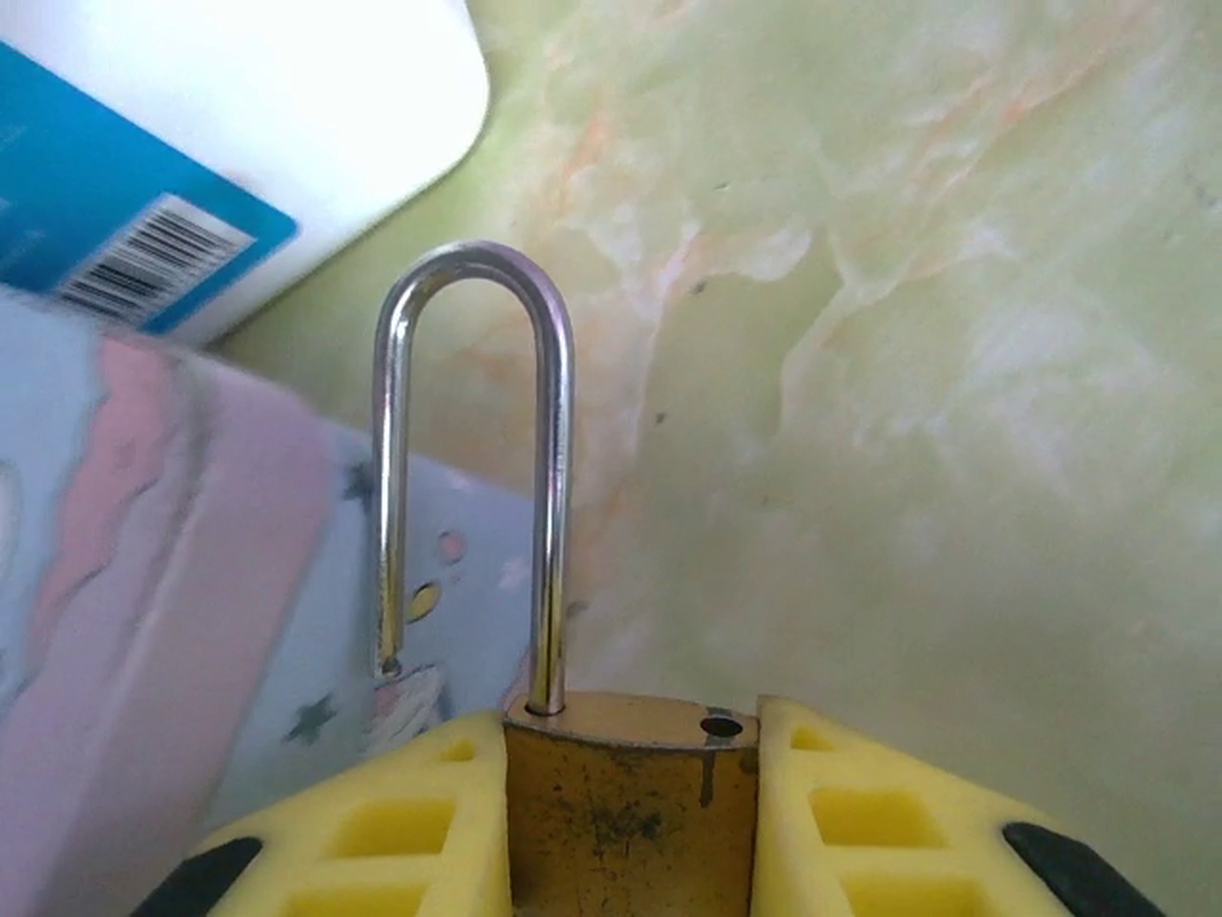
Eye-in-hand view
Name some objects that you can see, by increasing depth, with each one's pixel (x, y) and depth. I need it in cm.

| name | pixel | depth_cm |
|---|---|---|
| pink and blue package | [188, 608] | 7.5 |
| white plastic bottle | [167, 167] | 13.6 |

